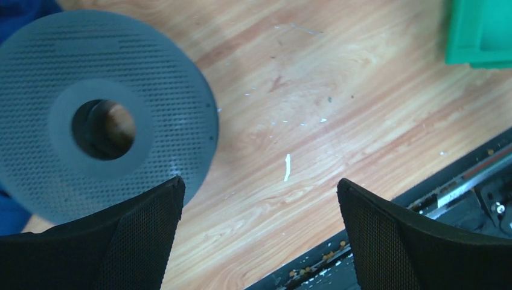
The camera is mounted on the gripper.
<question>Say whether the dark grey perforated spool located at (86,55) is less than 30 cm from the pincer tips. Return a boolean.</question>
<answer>True</answer>
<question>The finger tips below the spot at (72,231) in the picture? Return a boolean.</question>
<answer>False</answer>
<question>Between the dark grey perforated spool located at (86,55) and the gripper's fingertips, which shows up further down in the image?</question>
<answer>The gripper's fingertips</answer>
